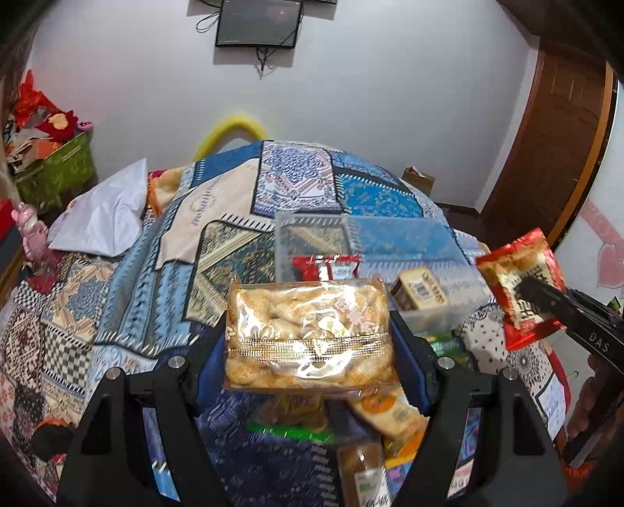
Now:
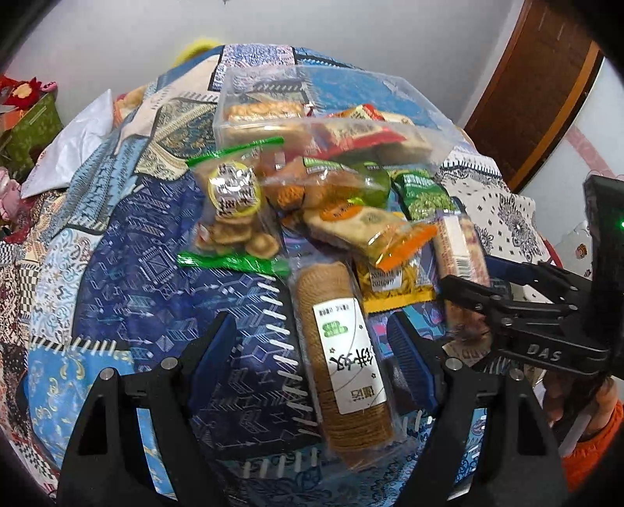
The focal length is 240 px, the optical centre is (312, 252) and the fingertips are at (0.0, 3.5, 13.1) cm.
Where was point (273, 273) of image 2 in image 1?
[322, 442]
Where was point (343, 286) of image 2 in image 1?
[374, 460]
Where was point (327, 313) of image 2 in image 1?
[363, 478]
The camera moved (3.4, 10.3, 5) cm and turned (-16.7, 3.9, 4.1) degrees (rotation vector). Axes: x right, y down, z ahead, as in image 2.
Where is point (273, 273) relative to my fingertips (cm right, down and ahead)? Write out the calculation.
Match in image 1: (322, 442)
Lens distortion: too large to triangulate
Depth ≈ 16.4 cm
Right of the camera = (x - centre x) × depth / focal length = (273 - 312) × 16.4 / 240 = -2.7 cm
Down from the camera = (y - centre y) × depth / focal length = (273 - 252) × 16.4 / 240 = 1.4 cm
From the fingertips = (right, down, depth) - fingertips = (-2.7, 1.4, 16.4) - (0.0, 3.5, 13.1) = (-2.7, -2.1, 3.3) cm
Between the fingers? no
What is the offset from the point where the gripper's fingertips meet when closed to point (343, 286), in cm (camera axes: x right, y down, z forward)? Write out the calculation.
Match in image 1: (374, 460)
Lens distortion: too large to triangulate
Depth ≈ 13.4 cm
Right of the camera = (x - centre x) × depth / focal length = (343 - 312) × 13.4 / 240 = 1.7 cm
Down from the camera = (y - centre y) × depth / focal length = (286 - 252) × 13.4 / 240 = 1.9 cm
From the fingertips = (right, down, depth) - fingertips = (1.7, 1.9, 13.4) - (0.0, 3.5, 13.1) = (1.7, -1.6, 0.3) cm
Between the fingers? maybe
